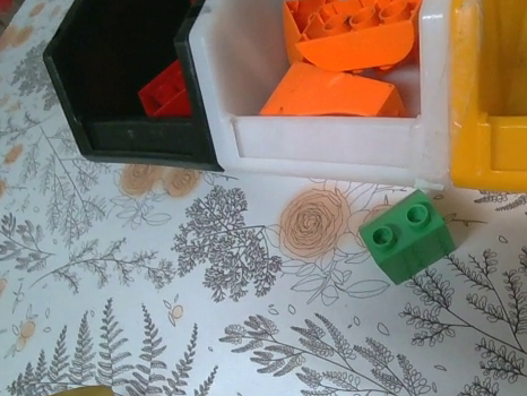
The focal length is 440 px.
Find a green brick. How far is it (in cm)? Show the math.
Position in the image: (407, 239)
Opposite edges: (374, 259), (440, 217)
Size in pixels = sqrt((440 - 374)**2 + (259 - 217)**2) = 78 px
Real size ~ 3.1 cm
Distance from the camera = focal length * real size / size in pixels = 440 * 3.1 / 78 = 17.5 cm
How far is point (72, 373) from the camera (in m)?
0.26
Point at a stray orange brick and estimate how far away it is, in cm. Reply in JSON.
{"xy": [311, 89], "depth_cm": 22.1}
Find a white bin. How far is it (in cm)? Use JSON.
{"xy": [236, 35], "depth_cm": 22.1}
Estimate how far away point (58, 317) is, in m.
0.28
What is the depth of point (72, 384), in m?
0.26
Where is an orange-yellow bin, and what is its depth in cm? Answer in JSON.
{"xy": [515, 143], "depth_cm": 15.9}
